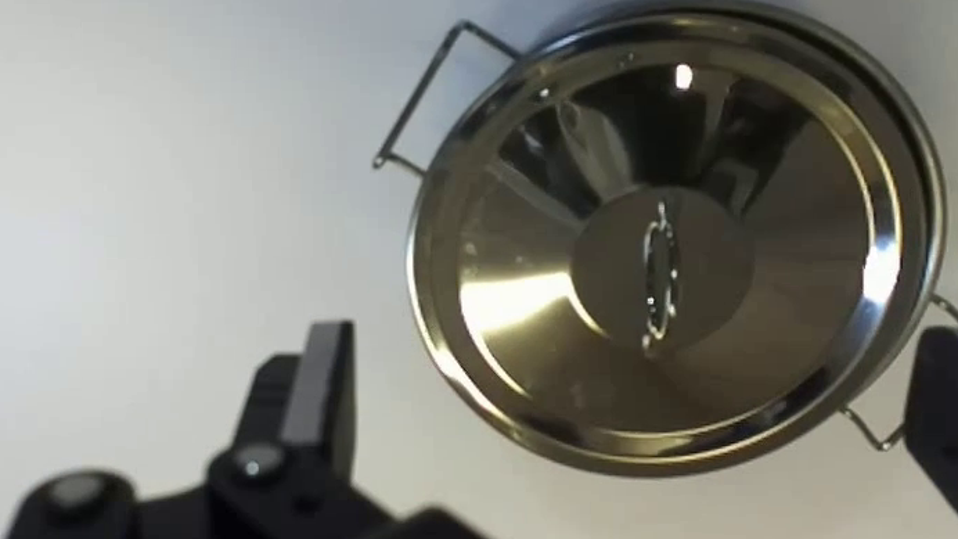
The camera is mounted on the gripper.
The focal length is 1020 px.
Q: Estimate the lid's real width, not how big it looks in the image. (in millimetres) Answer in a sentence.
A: Measured across, the lid comes to 105 mm.
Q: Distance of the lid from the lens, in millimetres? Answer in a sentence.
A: Looking through the camera, the lid is about 202 mm away.
